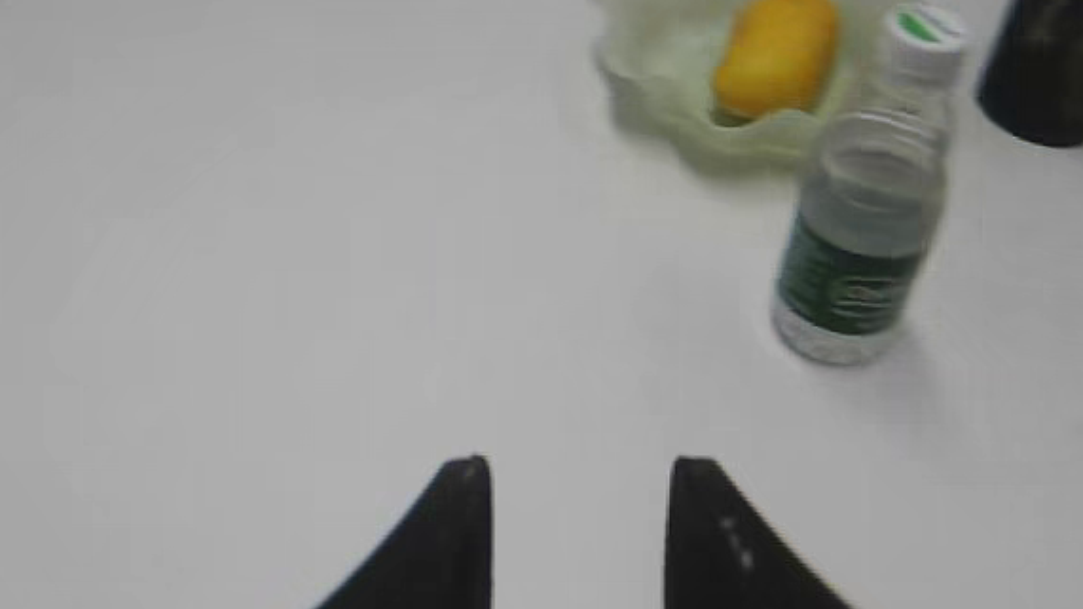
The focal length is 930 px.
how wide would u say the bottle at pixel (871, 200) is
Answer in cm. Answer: I'd estimate 5.3 cm.
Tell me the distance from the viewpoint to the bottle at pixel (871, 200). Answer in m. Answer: Somewhere near 0.378 m.
